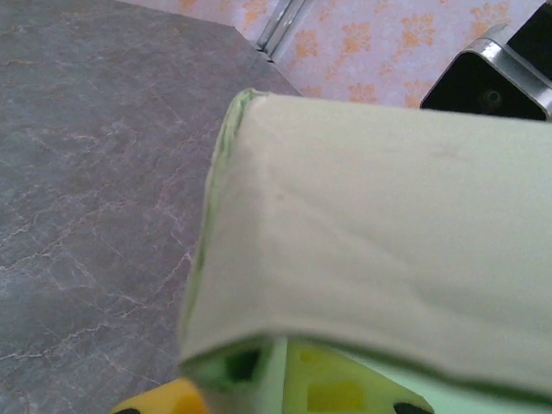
the surface at 73,180 or the surface at 53,19 in front: the surface at 73,180
the surface at 263,89 depth: 52.9 cm
nearer of the surface at 386,8 and the surface at 48,54: the surface at 48,54
3D dist the surface at 48,54 to the surface at 84,278: 22.1 cm
the surface at 84,278 range from camera: 20.9 cm
the surface at 7,184 distance from lens: 22.0 cm
